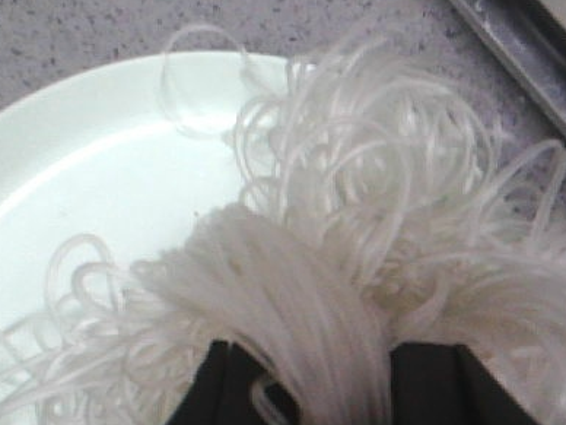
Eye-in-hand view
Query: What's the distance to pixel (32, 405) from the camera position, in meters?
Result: Approximately 0.186 m
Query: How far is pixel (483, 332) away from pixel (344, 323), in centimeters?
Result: Approximately 4.1 cm
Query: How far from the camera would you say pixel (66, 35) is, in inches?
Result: Approximately 9.4 in
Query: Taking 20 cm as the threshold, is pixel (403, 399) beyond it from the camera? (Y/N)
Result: N
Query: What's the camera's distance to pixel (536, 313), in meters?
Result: Approximately 0.141 m
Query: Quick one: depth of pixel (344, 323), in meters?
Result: Approximately 0.111 m
